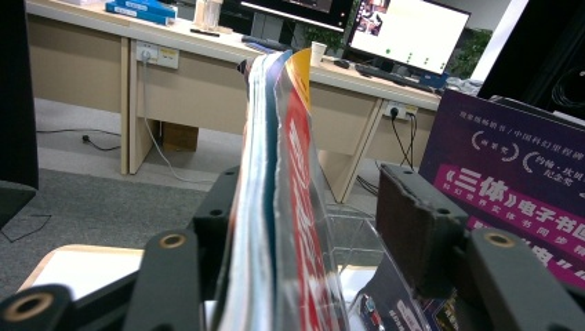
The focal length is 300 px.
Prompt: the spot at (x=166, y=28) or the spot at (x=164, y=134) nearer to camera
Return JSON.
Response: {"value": "spot at (x=166, y=28)"}

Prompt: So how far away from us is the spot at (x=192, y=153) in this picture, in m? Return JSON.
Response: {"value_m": 1.9}

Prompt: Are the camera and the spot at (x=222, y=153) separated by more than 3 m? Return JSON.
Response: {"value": false}

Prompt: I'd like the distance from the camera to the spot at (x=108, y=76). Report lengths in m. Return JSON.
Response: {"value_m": 1.3}

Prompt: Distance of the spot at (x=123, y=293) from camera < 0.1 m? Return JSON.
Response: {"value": true}

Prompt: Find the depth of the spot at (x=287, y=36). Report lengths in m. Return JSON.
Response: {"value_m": 1.8}

